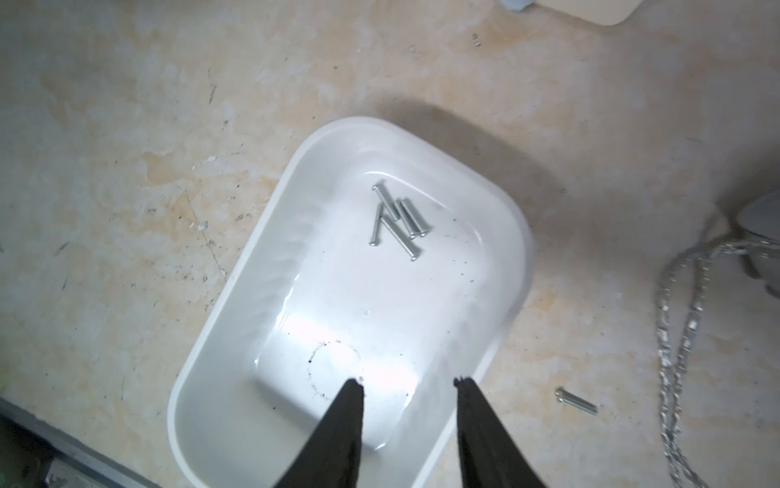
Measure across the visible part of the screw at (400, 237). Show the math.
Physical size ≈ 4.4 cm
Edge pixels: (383, 215), (416, 258)
Apparent size = √((416 - 383)² + (258 - 215)²) = 54 px
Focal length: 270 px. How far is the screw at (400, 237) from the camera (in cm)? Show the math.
Distance from the camera = focal length × physical size / apparent size = 270 × 4.4 / 54 = 22.0 cm
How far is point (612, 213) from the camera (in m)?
0.217
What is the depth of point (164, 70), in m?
0.247
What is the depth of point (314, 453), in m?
0.063
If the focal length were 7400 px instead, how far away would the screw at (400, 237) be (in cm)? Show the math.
Distance from the camera = focal length × physical size / apparent size = 7400 × 4.4 / 54 = 603.0 cm
